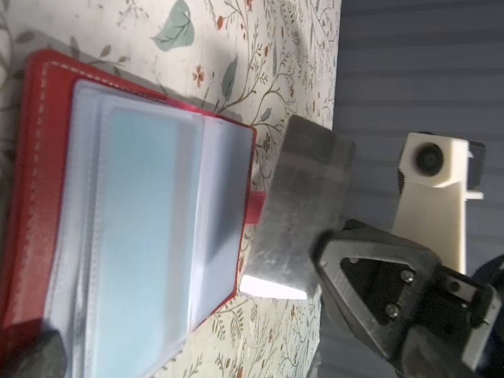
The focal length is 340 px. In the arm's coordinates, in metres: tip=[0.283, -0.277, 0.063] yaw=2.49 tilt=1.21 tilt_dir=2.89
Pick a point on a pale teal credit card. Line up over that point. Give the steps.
Pale teal credit card: at (139, 227)
Where the gripper would land: (109, 319)
Error right in the image ~ 0.014 m
Error up in the image ~ 0.025 m
Image right, in the arm's axes = (cos(yaw), sin(yaw)) = (cos(2.49), sin(2.49)) = (-0.795, 0.606)
Image up, in the arm's axes = (-sin(yaw), cos(yaw)) = (-0.606, -0.795)
Move = error right * image right + error up * image up = 0.014 * (-0.795, 0.606) + 0.025 * (-0.606, -0.795) = (-0.026, -0.011) m
Target = tip + move = (0.283, -0.277) + (-0.026, -0.011) = (0.257, -0.288) m
Distance to move = sqrt((-0.026)**2 + (-0.011)**2) = 0.028 m
Lined up before the move (within 0.02 m)? 0.028 >= 0.02, so no
